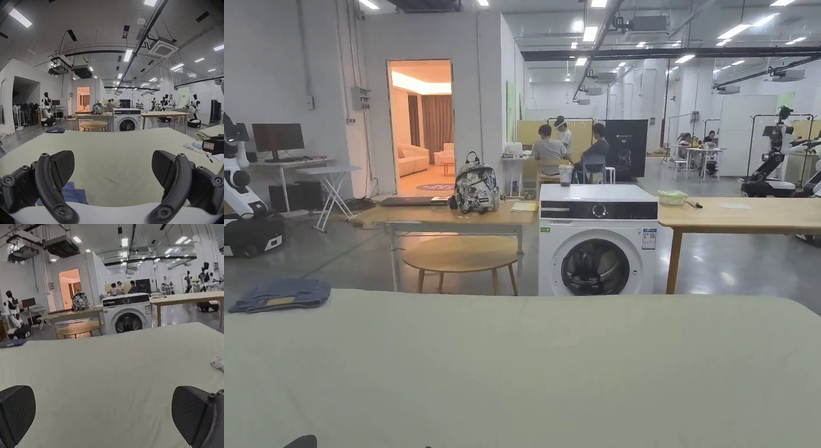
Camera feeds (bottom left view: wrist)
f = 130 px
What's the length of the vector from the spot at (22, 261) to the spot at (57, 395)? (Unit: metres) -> about 7.237 metres
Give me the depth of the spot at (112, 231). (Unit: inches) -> about 274.2 inches
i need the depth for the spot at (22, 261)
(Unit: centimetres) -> about 493.8 centimetres
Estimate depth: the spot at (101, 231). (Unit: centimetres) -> about 680.6 centimetres
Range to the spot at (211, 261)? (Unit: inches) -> about 178.5 inches
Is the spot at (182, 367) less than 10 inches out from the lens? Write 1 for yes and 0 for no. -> 0
